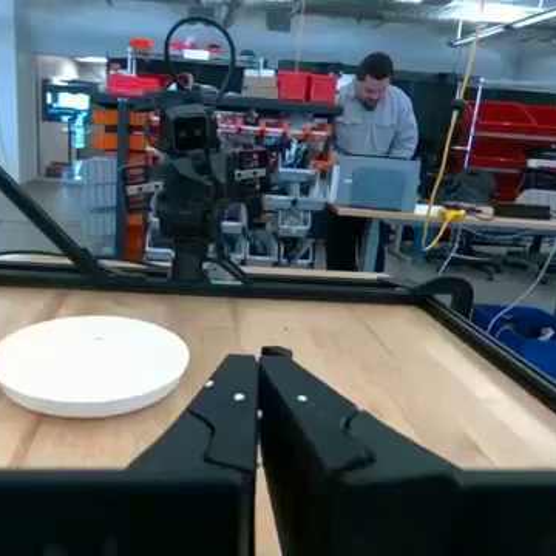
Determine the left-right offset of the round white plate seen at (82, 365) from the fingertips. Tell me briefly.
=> From here, 13.4 cm left.
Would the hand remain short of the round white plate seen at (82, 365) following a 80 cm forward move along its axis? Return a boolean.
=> False
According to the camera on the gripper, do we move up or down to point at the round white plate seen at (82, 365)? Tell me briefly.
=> Shift down.
